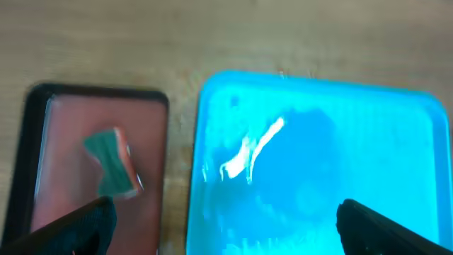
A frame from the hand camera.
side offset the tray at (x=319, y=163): right 15 cm
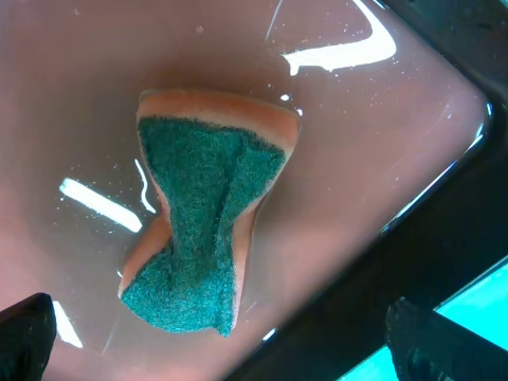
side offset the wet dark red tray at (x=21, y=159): left 8 cm
